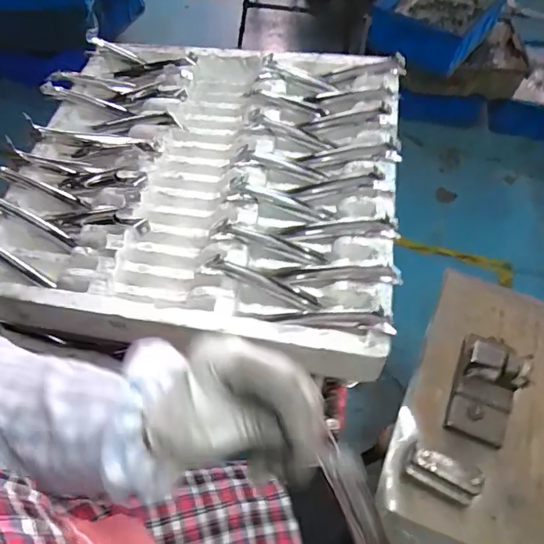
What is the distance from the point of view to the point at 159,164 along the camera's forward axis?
71.6cm

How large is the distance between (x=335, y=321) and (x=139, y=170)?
361mm

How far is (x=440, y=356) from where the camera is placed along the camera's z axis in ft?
2.133

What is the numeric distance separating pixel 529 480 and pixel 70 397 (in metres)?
0.503

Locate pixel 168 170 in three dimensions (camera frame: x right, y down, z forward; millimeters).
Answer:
(-160, -156, 726)

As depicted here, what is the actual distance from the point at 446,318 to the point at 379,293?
0.153 m

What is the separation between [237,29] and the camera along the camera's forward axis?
93.20 inches

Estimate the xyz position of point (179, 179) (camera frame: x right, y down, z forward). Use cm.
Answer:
(-14.2, -14.2, 72.1)

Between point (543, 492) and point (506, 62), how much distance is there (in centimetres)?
182.8

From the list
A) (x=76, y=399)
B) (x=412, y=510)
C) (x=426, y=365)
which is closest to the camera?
(x=76, y=399)

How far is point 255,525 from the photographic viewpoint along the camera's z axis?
1.956ft

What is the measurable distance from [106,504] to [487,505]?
0.420m

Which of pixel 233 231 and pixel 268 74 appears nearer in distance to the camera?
pixel 233 231

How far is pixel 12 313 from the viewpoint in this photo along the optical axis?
616mm

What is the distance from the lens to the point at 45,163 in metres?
0.692

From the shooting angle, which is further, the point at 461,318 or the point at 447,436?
the point at 461,318

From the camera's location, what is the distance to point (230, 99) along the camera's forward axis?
0.817 meters

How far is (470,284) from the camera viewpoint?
0.739m

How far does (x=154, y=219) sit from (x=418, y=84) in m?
1.469

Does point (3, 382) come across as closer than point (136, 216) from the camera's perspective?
Yes

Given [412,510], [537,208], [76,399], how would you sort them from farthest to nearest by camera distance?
[537,208]
[412,510]
[76,399]

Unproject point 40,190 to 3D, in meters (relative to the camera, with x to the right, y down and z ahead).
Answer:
(-0.336, -0.118, 0.673)

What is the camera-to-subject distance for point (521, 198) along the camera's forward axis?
1.748 m
